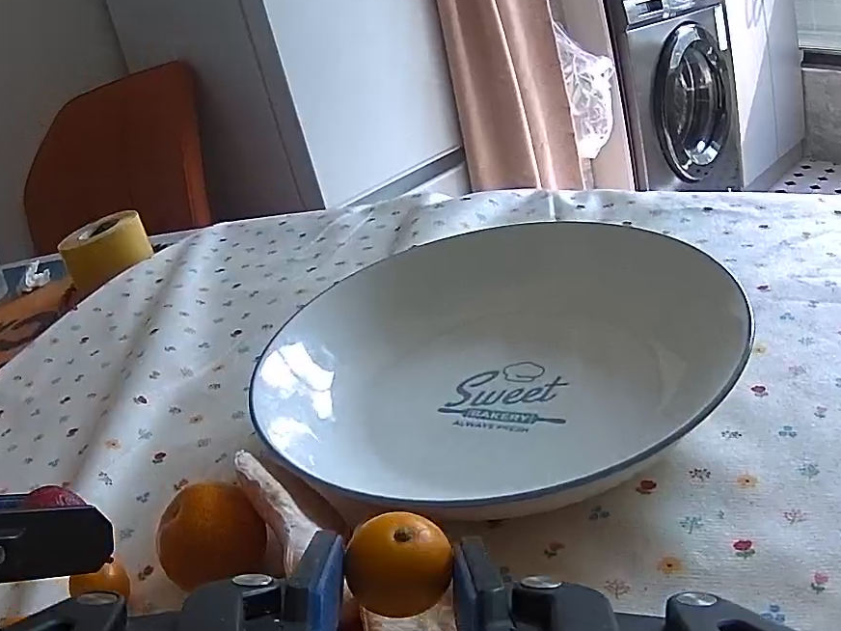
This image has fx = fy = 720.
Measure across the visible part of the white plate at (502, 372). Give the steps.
Physical span ≈ 19.6 cm
Edge pixels: (255, 426), (751, 319)
Span in the image = √((751 - 255)² + (426 - 319)²) = 507 px
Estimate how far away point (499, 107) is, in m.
1.229
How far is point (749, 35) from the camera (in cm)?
188.8
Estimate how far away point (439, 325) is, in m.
0.360
